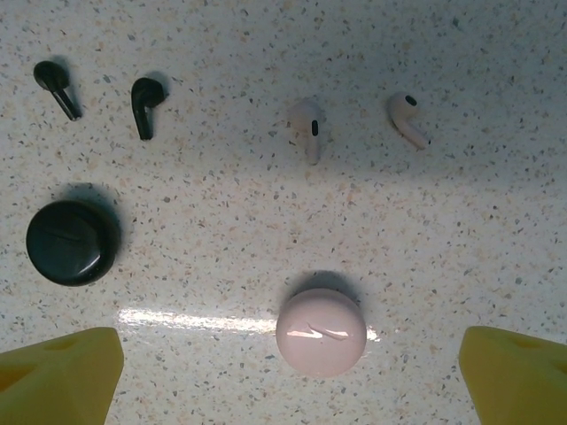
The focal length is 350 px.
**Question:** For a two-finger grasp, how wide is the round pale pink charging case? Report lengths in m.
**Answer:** About 0.048 meters.

